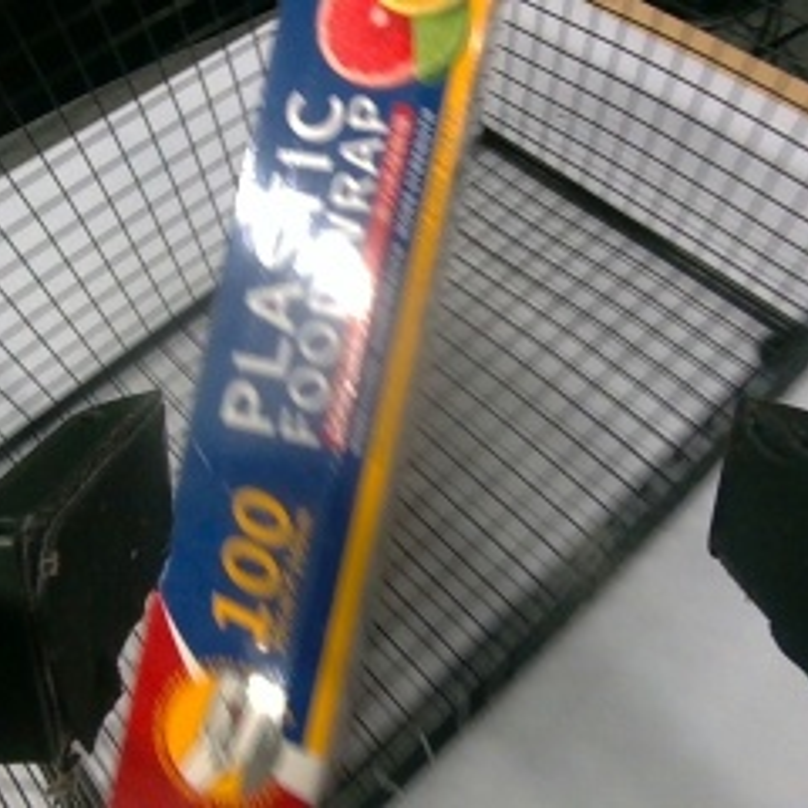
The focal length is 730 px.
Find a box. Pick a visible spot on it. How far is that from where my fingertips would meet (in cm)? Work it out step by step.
Where the fingertips would meet: at (427, 446), depth ~ 11.2 cm
Box: at (331, 419), depth ~ 17.6 cm
Forward = object depth - fingertip depth = 17.6 - 11.2 = 6.4 cm
Right of the fingertips ~ -1.8 cm
Down from the fingertips ~ -0.3 cm
Straight-line distance = sqrt(forward**2 + right**2 + down**2) = sqrt(6.4**2 + (-1.8)**2 + (-0.3)**2) = 6.7 cm
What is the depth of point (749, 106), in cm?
35.2
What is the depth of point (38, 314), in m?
0.337
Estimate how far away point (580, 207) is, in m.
0.345
